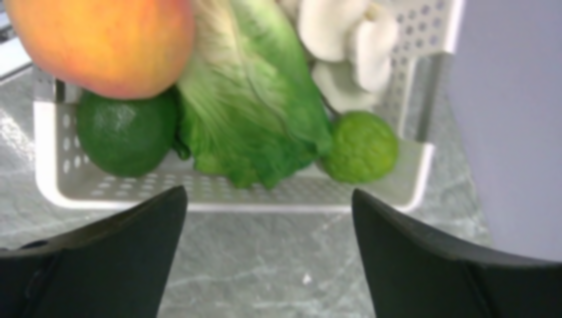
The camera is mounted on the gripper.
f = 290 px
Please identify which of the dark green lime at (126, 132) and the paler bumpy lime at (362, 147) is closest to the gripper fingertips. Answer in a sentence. The dark green lime is nearest.
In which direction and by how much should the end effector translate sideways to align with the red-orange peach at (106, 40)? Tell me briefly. About 67 mm left.
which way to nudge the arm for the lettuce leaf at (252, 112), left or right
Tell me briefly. Looks like left.
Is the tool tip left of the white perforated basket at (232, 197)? no
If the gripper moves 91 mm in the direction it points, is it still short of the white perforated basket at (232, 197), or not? no
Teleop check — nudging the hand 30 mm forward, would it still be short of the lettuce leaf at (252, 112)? yes
